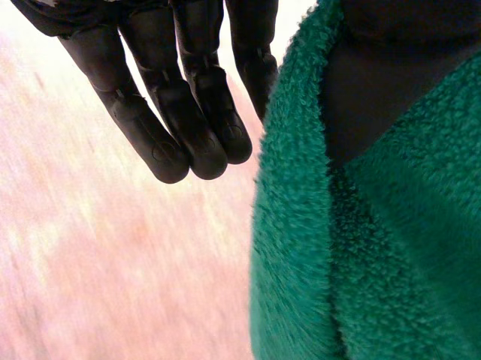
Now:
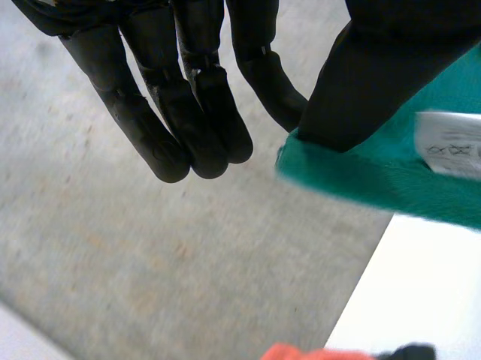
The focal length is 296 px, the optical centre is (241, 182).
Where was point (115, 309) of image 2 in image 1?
[22, 272]
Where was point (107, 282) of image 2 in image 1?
[29, 232]
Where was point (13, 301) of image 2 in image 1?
out of view
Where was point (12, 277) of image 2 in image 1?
out of view
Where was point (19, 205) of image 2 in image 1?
out of view
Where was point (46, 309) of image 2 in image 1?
out of view
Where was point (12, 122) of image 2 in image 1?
out of view
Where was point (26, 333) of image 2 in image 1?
out of view
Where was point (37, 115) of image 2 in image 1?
out of view
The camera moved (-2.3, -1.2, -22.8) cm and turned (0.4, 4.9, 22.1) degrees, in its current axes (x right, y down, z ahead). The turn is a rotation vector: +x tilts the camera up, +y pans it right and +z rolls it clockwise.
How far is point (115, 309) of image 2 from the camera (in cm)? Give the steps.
In image 1: (22, 272)
Lens distortion: small
Corrected for the turn = (22, 272) rotated by (-0.4, -4.9, -22.1) degrees = (35, 366)
Shift in x = 35 - 115 = -80 px
Pixels from centre = 35 - 241 = -206 px
Depth = (focal length * move right - pixels from centre * move ahead) / shift = (296 * (-2.3) - (-206) * (-22.8)) / (-80) = (-680.8 - 4696.8) / (-80) = -5377.6 / (-80) = 67.2 cm
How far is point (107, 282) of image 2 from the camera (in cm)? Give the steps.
In image 1: (29, 232)
Lens distortion: small
Corrected for the turn = (29, 232) rotated by (-0.4, -4.9, -22.1) degrees = (26, 324)
Shift in x = 26 - 107 = -81 px
Pixels from centre = 26 - 241 = -215 px
Depth = (focal length * move right - pixels from centre * move ahead) / shift = (296 * (-2.3) - (-215) * (-22.8)) / (-81) = (-680.8 - 4902) / (-81) = -5582.8 / (-81) = 68.9 cm
